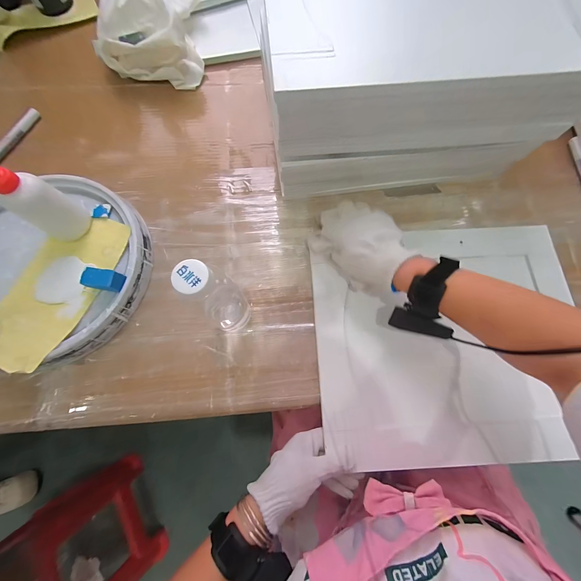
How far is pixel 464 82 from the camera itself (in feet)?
0.907

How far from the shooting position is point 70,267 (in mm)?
380

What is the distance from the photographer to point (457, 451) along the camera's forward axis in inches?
13.17

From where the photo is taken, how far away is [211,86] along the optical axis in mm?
513

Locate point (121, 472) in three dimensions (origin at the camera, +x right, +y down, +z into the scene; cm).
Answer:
(-61.0, 65.5, 92.1)

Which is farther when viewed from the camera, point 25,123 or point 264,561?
point 25,123

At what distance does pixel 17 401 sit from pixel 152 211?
13.41 inches

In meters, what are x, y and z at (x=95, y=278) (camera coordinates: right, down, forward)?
(-0.267, -0.016, 0.349)

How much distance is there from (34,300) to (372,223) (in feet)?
1.590

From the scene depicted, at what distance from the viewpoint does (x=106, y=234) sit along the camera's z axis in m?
0.396

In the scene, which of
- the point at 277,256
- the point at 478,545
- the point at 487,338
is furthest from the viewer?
the point at 277,256

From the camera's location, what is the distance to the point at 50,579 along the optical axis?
24.39 inches

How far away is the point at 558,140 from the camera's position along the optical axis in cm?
47.9

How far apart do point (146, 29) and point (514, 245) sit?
0.737 metres

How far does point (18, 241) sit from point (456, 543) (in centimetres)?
66.9

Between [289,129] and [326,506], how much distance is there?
0.513 meters

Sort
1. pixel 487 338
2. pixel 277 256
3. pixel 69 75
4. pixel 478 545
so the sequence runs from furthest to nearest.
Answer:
pixel 69 75, pixel 277 256, pixel 487 338, pixel 478 545

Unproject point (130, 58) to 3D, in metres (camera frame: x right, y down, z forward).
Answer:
(-0.300, -0.436, 0.480)

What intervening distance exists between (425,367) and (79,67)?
96.7 centimetres

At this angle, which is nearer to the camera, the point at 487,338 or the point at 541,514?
the point at 487,338

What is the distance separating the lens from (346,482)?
1.109 feet

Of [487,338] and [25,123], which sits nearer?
[487,338]

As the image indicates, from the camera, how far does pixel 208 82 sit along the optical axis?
514 millimetres
